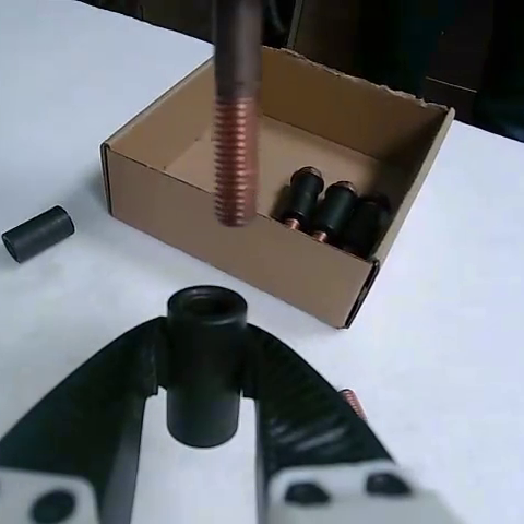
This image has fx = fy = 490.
The loose black sleeve: how wide? 18 mm, roughly.
What's the depth to the loose black sleeve? The loose black sleeve sits about 264 mm away.
Longest visible extent of the loose black sleeve? Roughly 37 mm at its longest.
